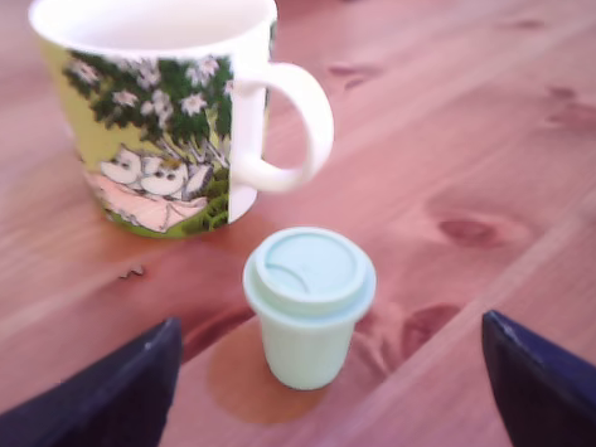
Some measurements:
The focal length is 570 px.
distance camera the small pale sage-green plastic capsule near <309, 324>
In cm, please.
14.4

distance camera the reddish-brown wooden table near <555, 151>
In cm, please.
28.1

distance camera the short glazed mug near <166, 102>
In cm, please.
17.9

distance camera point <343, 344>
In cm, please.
16.1

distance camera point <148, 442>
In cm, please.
11.1

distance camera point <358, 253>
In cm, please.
15.9

